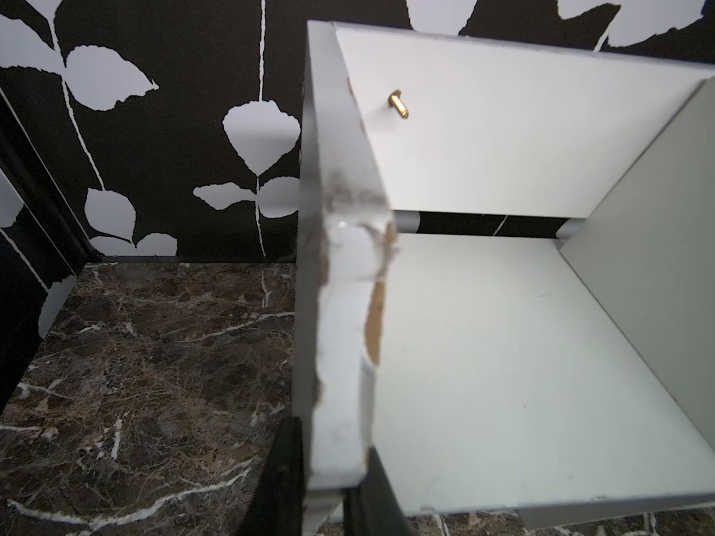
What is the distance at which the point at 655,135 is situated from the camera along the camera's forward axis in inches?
6.81

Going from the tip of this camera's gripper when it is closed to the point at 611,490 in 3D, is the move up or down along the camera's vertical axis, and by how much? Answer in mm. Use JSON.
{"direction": "down", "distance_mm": 38}

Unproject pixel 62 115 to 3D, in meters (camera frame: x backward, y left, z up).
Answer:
(-0.318, 0.354, 0.172)

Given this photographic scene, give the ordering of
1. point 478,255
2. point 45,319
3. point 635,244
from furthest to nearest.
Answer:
point 45,319, point 478,255, point 635,244

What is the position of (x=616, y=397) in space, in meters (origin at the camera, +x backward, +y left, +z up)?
(-0.165, -0.126, -0.060)

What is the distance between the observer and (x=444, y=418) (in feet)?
0.462

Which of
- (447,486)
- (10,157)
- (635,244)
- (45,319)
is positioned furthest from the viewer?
(45,319)

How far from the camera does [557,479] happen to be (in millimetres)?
136

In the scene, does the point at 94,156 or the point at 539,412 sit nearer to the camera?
the point at 539,412

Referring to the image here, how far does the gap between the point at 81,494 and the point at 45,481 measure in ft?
0.134

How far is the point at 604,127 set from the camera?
6.44 inches

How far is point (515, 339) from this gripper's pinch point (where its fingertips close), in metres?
0.128

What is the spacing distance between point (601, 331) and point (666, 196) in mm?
74

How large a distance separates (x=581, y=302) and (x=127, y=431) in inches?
17.32

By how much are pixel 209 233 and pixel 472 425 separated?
46.7 cm

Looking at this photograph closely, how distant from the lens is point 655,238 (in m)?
0.175

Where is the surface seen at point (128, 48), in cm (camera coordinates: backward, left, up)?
(-29.0, 24.5, 22.1)

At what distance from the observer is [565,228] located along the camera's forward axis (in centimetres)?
23.2

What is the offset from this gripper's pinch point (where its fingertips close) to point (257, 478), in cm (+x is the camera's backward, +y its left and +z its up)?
(-22.1, 9.7, -16.3)

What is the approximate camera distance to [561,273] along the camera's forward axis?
222 millimetres

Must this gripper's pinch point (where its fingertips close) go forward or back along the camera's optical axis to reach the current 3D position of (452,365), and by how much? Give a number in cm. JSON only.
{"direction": "forward", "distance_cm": 6.3}

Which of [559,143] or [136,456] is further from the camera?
[136,456]

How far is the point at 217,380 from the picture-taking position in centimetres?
37.0

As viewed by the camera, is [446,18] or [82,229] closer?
[446,18]

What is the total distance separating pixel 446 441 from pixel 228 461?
289 millimetres

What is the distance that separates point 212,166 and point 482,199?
366mm

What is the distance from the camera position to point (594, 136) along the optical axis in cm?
16.6
